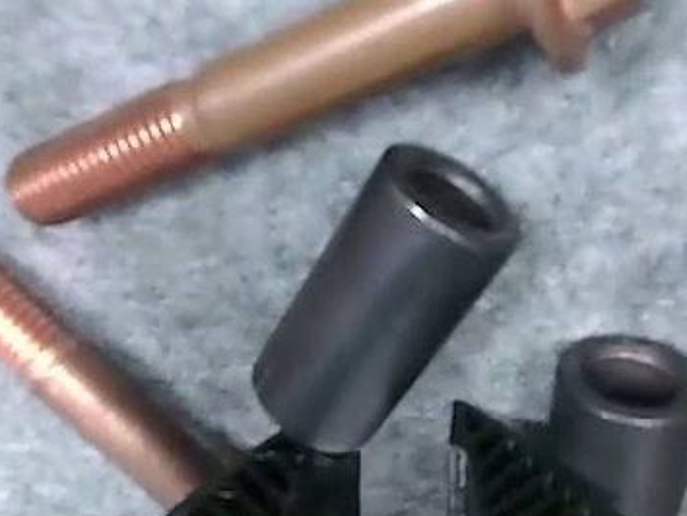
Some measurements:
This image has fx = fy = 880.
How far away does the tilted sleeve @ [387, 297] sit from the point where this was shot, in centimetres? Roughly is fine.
9 cm, roughly.
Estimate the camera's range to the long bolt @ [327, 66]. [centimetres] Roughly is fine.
9 cm or so.
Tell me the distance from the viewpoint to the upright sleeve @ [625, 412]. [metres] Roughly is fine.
0.09 m from the camera.
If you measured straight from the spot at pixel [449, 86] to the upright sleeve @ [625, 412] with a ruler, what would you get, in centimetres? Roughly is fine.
approx 4 cm
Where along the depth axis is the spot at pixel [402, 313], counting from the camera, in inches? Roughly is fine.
Around 4 in.
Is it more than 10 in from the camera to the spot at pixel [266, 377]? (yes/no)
No
